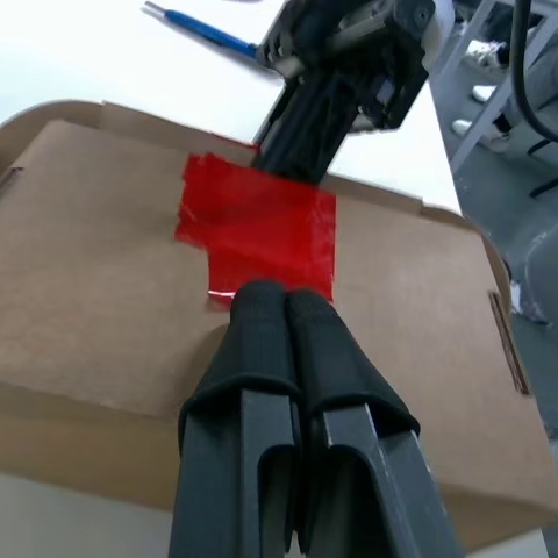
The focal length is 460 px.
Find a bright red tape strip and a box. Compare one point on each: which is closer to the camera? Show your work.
Bright red tape strip: at (263, 226), depth ≈ 13.2 cm
Box: at (45, 349), depth ≈ 9.3 cm
Depths: 9.3 < 13.2
Answer: box
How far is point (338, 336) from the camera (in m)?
0.077
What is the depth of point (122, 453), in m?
0.104
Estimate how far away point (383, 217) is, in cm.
14.8
